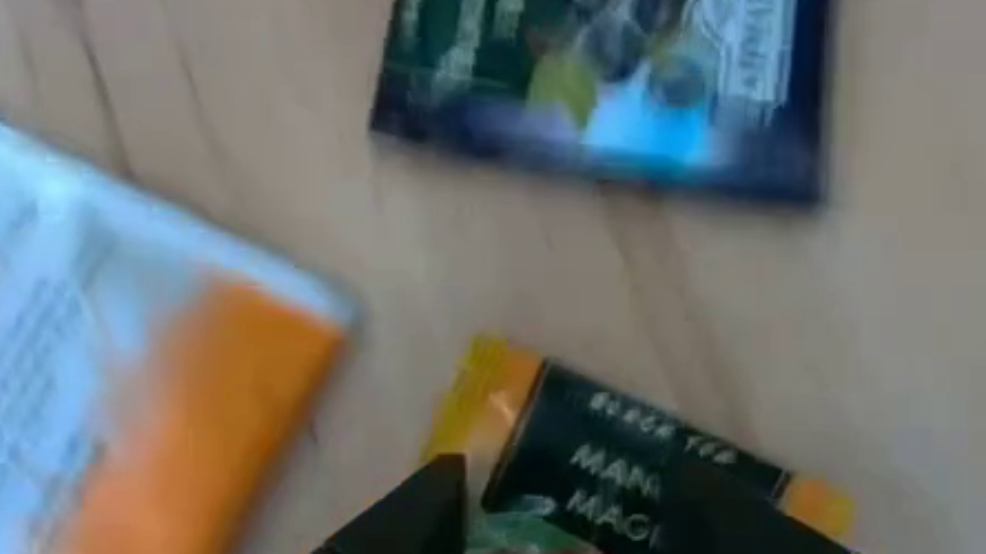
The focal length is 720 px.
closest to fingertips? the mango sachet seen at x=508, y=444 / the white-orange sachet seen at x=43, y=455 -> The mango sachet
